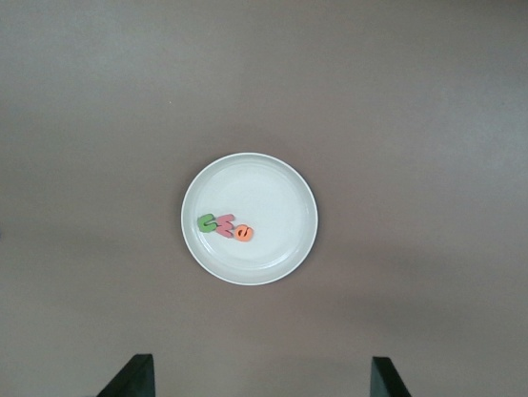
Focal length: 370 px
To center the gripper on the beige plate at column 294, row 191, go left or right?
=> right
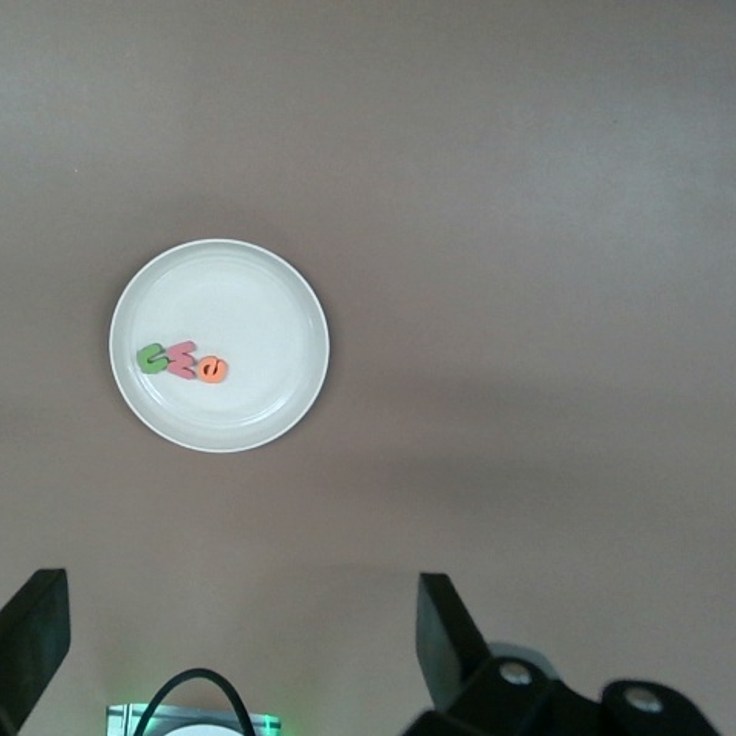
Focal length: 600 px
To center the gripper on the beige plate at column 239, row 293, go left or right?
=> left
